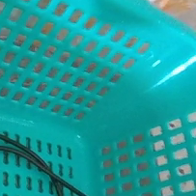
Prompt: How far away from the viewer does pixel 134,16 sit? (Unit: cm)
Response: 23.1 cm

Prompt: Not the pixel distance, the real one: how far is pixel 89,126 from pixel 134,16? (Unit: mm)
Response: 93 mm

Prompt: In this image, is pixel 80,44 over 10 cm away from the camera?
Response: yes

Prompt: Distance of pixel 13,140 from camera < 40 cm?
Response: yes

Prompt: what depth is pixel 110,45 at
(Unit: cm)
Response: 24.3 cm

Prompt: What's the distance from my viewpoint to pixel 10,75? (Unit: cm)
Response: 23.9 cm

